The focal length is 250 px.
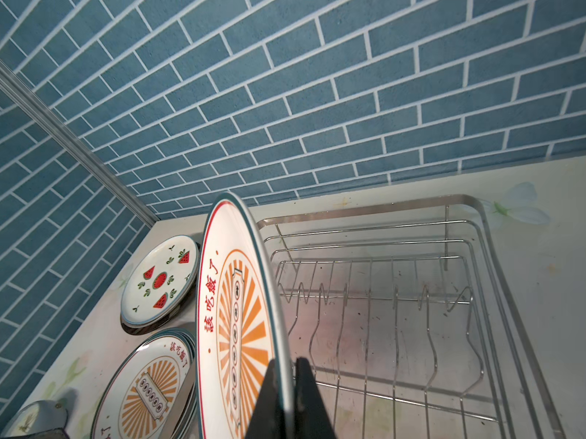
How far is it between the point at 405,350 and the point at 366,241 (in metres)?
0.179

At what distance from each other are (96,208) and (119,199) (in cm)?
7.2

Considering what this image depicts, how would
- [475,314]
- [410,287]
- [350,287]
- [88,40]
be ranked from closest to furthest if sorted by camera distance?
[475,314], [410,287], [350,287], [88,40]

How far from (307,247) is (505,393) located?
12.66 inches

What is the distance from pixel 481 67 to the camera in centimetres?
37.6

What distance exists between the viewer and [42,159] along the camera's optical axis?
634 millimetres

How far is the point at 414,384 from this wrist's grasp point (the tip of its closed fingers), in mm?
269

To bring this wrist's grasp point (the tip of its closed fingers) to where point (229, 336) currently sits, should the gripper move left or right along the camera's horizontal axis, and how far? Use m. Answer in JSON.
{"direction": "left", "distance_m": 0.042}

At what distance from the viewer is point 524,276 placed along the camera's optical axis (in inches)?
12.43

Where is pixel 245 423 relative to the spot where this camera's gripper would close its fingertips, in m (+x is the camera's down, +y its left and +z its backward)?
(0.056, 0.024, -0.045)

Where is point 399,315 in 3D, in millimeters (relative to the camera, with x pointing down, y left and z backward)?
(123, -145, -339)

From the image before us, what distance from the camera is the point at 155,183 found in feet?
2.439

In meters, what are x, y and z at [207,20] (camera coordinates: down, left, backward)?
(-0.304, 0.140, -0.415)

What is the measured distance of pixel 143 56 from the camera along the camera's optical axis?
482 mm

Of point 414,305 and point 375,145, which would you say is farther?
point 375,145

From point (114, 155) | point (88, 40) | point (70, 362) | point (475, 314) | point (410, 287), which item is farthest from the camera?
point (114, 155)

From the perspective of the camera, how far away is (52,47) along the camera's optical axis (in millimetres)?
513

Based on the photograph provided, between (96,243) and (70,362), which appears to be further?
(96,243)

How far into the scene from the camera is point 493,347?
279mm

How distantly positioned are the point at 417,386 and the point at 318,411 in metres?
0.285

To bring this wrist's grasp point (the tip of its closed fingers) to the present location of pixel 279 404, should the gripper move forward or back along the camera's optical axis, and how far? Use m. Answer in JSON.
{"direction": "back", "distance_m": 0.023}

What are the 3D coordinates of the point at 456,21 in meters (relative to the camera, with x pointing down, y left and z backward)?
(-0.248, -0.218, -0.349)

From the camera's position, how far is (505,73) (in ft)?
1.230

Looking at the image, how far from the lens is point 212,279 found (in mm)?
205

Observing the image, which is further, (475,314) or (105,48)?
(105,48)

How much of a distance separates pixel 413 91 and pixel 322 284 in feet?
1.089

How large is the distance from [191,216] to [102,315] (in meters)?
0.332
